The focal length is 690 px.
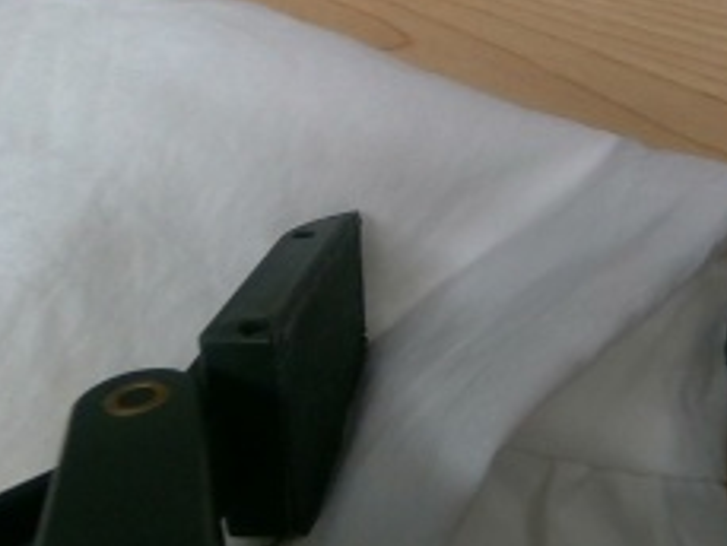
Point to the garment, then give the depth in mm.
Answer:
(604, 271), 90 mm

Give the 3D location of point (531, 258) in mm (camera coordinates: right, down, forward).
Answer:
(24, -2, 94)

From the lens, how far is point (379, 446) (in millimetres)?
91

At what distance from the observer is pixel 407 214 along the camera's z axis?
4.09 inches

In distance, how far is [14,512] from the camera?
0.070 meters

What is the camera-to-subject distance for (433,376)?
3.65 inches

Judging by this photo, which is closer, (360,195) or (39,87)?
(360,195)

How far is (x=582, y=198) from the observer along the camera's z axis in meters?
0.094

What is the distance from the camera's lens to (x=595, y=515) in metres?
0.082

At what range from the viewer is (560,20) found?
0.429ft

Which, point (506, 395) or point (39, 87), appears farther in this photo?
point (39, 87)

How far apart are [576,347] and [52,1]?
134mm

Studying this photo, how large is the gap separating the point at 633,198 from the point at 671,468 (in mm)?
36

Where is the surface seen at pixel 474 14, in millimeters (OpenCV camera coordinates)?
(23, -53, 136)

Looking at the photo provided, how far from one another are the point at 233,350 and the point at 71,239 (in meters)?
0.058

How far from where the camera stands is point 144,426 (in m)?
0.068

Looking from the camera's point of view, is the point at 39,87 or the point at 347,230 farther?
the point at 39,87

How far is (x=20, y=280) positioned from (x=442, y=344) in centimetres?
8.2
